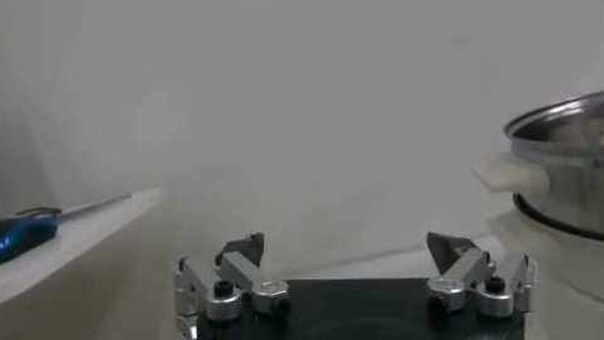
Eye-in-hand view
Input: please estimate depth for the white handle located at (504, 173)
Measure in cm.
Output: About 34.1 cm.
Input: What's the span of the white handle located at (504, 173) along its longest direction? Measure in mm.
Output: About 65 mm.
